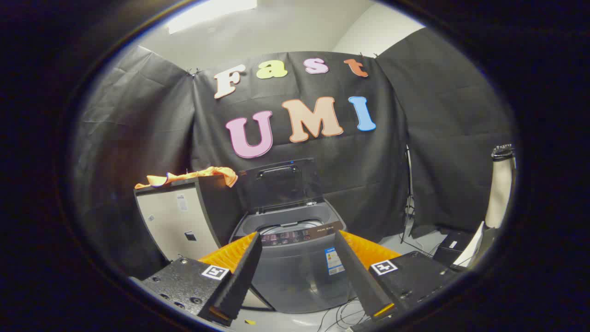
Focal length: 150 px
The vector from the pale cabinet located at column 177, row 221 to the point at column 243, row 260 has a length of 0.397m.
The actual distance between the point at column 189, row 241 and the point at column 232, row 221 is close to 0.185m.
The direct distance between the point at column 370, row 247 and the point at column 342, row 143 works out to 0.858m.
